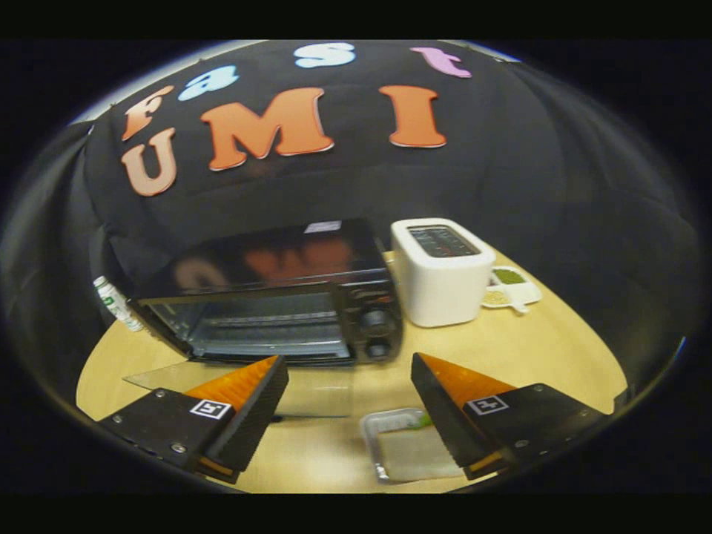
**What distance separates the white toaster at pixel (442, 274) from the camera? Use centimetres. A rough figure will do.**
33

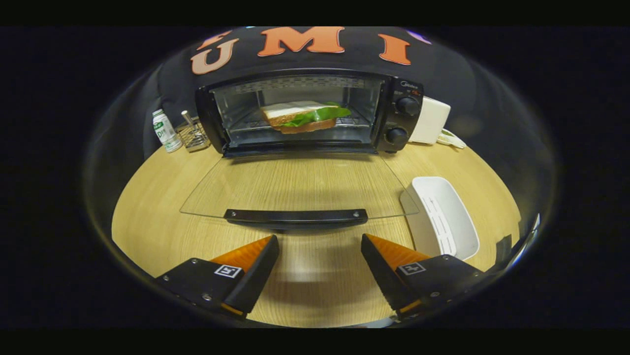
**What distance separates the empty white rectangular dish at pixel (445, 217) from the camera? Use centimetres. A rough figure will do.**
18

